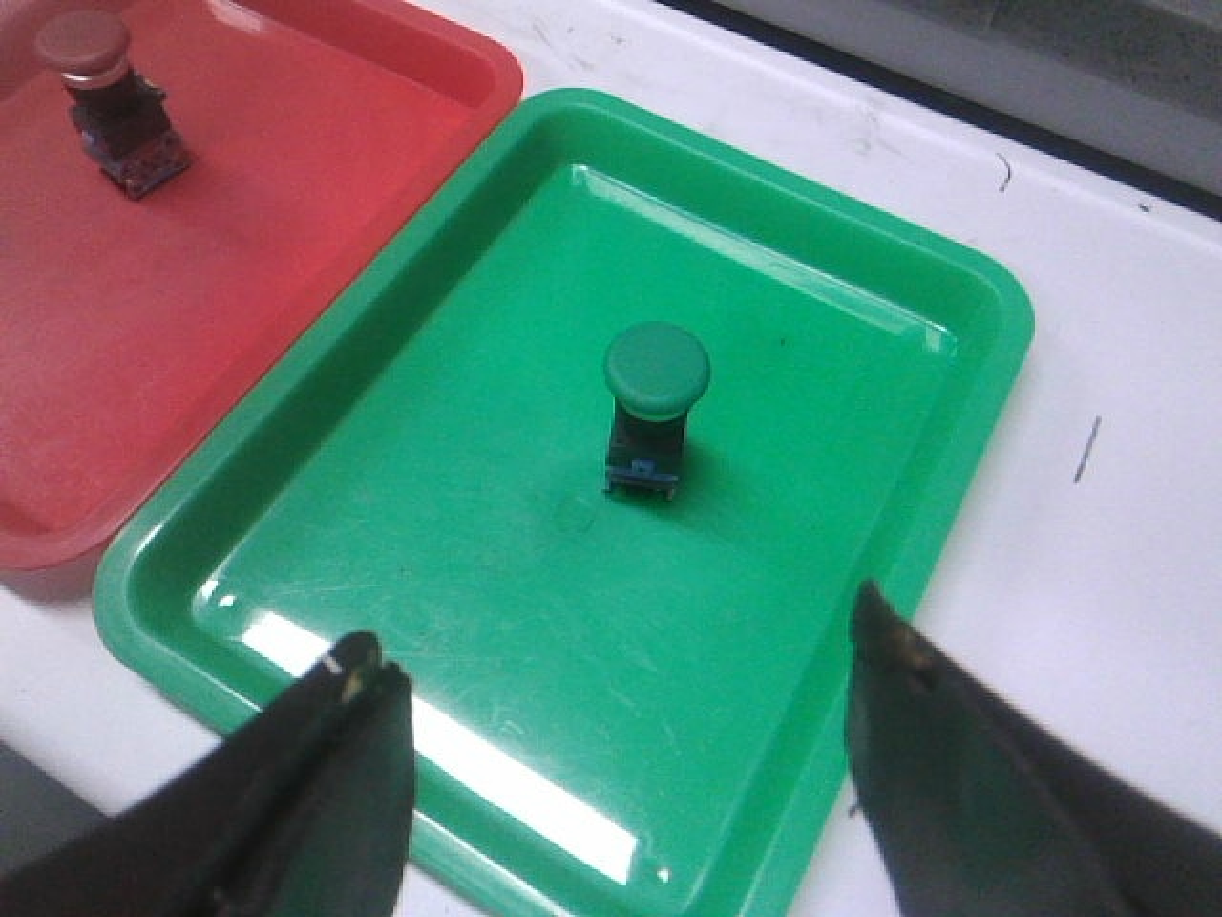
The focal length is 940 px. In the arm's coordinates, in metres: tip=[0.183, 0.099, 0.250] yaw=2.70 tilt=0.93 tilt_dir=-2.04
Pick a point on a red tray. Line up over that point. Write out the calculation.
Red tray: at (325, 115)
Spot straight below the gripper: (610, 910)
Error right in the picture: about -0.141 m
Error up in the picture: about 0.365 m
Picture right, in the arm's axes = (cos(yaw), sin(yaw)) = (cos(2.70), sin(2.70)) = (-0.904, 0.427)
Picture up, in the arm's axes = (-sin(yaw), cos(yaw)) = (-0.427, -0.904)
Move = error right * picture right + error up * picture up = -0.141 * (-0.904, 0.427) + 0.365 * (-0.427, -0.904) = (-0.028, -0.390) m
Goal = tip + move = (0.183, 0.099) + (-0.028, -0.390) = (0.155, -0.291) m
Distance to move = sqrt((-0.028)^2 + (-0.390)^2) = 0.391 m
Lined up to begin with (within 0.02 m)? 0.391 >= 0.02, so no
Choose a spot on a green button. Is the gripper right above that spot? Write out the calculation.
Green button: at (655, 363)
Spot straight below the gripper: (610, 910)
Error right in the picture: about 0.017 m
Error up in the picture: about 0.161 m
Picture right, in the arm's axes = (cos(yaw), sin(yaw)) = (cos(2.70), sin(2.70)) = (-0.904, 0.427)
Picture up, in the arm's axes = (-sin(yaw), cos(yaw)) = (-0.427, -0.904)
Move = error right * picture right + error up * picture up = 0.017 * (-0.904, 0.427) + 0.161 * (-0.427, -0.904) = (-0.084, -0.138) m
Goal = tip + move = (0.183, 0.099) + (-0.084, -0.138) = (0.099, -0.039) m
Distance to move = sqrt((-0.084)^2 + (-0.138)^2) = 0.162 m
Lined up (within 0.02 m)? 0.162 >= 0.02, so no
